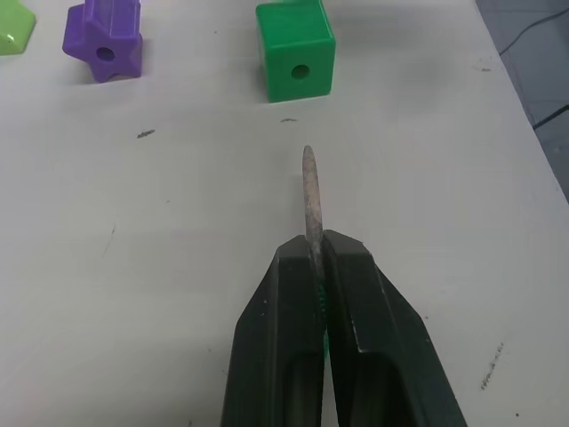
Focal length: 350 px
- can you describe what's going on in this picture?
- a dark gripper is reaching over a scuffed white surface, with its jaws together around a thin, pointed greyish piece. a green block and a purple star-shaped block with holes in them sit further up, and part of a light green piece shows in the top left corner. there's a grey floor with dark cables off to the right.
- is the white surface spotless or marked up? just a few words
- marked up with dark scuffs
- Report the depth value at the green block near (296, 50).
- Approximately 13.7 cm
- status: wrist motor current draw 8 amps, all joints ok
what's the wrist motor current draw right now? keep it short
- 8 amps
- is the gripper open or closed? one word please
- closed
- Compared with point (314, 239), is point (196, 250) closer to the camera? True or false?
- False
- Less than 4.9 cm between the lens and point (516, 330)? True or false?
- False
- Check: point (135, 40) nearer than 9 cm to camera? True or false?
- False
